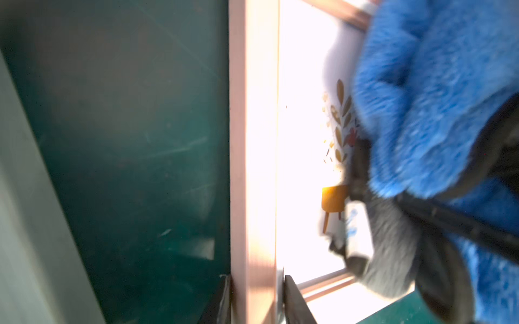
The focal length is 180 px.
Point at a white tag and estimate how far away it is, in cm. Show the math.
Location: (359, 239)
Opposite edges: (346, 231), (370, 231)
Span in the image = 370 - 346 = 24 px
Real span ≈ 1.2 cm
Depth = focal length × real span / span in the image = 180 × 1.2 / 24 = 9.0 cm
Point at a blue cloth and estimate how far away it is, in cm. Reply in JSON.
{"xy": [436, 74], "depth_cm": 6.6}
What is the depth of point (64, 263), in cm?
6.8
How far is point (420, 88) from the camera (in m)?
0.069
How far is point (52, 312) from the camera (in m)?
0.065
